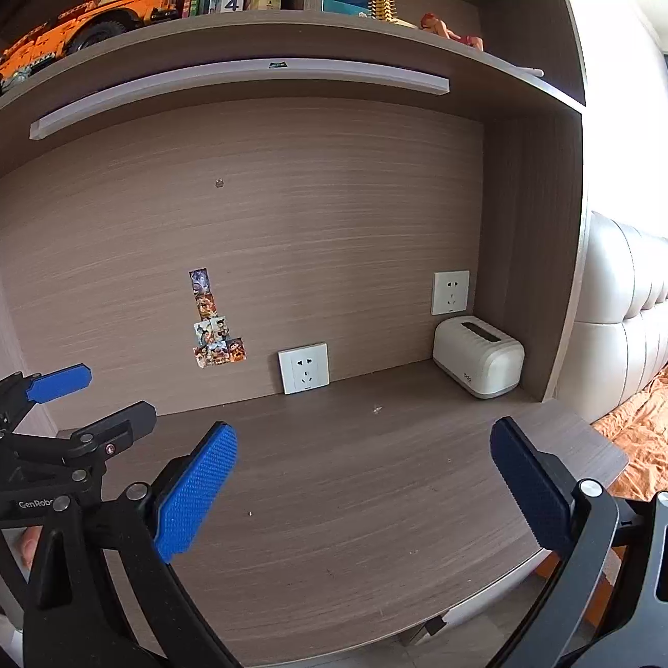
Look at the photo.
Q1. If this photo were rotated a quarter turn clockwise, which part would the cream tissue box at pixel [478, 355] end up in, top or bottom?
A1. bottom

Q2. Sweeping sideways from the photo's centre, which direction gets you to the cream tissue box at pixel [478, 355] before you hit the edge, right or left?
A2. right

